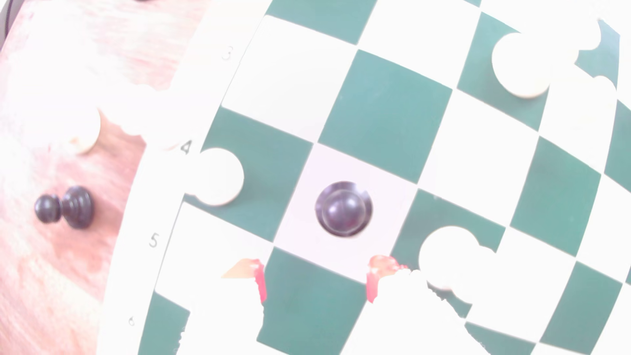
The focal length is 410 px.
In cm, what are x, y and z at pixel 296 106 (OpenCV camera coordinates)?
(-1.2, -2.7, 13.6)

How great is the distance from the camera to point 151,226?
0.451ft

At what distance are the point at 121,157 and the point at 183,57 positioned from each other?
4.6 centimetres

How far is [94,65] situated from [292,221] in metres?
0.11

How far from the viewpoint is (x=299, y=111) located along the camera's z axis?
0.14m

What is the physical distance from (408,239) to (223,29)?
0.10 metres

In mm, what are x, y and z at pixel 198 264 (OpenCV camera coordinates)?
(-48, 28, 137)

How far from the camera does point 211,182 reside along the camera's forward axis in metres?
0.13

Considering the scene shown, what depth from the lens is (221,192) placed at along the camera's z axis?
0.431 ft

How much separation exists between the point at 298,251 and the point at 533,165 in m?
0.09

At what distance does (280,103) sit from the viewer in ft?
0.45

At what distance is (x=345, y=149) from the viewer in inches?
5.32

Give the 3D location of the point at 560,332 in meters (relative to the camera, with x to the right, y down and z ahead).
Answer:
(0.094, 0.060, 0.130)

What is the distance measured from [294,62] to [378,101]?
0.106 feet

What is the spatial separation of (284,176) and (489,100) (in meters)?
0.08

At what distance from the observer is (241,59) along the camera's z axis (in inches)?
5.39

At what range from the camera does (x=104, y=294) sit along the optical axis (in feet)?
0.46

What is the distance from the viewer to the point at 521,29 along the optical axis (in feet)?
0.43
